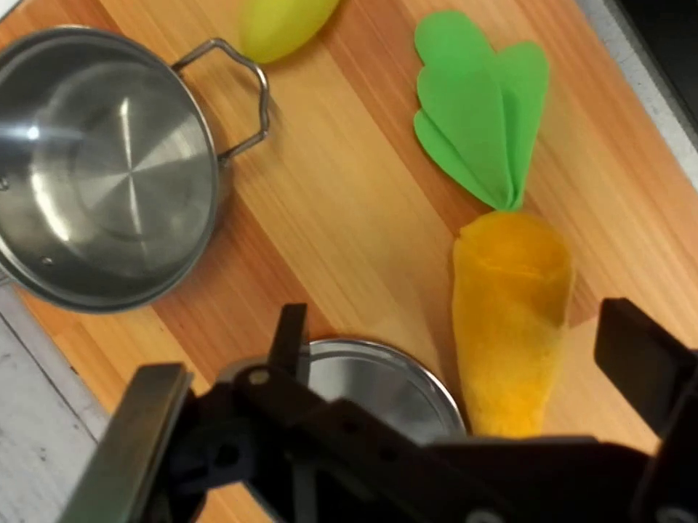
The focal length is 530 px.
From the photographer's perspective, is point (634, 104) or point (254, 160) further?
point (254, 160)

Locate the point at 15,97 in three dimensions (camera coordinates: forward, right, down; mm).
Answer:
(205, -125, -62)

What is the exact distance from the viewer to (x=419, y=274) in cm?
21.0

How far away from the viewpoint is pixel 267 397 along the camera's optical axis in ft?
0.340

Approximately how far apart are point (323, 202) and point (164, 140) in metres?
0.067

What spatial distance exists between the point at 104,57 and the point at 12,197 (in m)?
0.067

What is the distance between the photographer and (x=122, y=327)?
0.236m

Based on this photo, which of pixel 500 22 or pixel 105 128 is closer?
pixel 500 22

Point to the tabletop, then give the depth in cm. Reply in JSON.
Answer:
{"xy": [344, 182], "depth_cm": 20.8}

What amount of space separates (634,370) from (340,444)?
3.48 inches

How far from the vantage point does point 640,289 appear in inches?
7.72

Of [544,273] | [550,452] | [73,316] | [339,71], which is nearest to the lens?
[550,452]

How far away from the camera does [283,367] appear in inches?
4.63

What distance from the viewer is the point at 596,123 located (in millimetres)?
188

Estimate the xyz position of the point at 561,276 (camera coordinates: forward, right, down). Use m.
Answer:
(0.179, 0.072, 0.005)

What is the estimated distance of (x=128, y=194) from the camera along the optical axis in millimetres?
220

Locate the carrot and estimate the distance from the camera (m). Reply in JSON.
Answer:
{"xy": [511, 320], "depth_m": 0.182}

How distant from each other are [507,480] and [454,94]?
14.4cm

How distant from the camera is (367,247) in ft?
0.695
